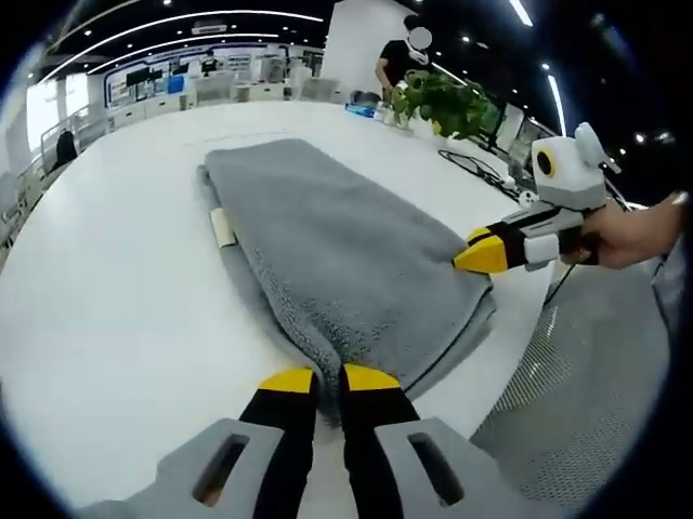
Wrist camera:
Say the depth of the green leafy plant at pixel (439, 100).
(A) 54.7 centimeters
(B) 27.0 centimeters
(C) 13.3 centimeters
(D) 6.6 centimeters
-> (A) 54.7 centimeters
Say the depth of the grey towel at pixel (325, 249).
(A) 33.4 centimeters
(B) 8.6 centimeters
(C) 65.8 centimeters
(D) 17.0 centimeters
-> (D) 17.0 centimeters
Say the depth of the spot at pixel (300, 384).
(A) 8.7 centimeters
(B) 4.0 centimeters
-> (A) 8.7 centimeters
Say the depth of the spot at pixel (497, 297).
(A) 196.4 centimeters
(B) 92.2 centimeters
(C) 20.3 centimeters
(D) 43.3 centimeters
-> (C) 20.3 centimeters
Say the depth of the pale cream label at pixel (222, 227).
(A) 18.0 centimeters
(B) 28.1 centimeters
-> (A) 18.0 centimeters
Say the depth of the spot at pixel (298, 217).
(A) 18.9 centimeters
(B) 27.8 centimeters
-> (A) 18.9 centimeters
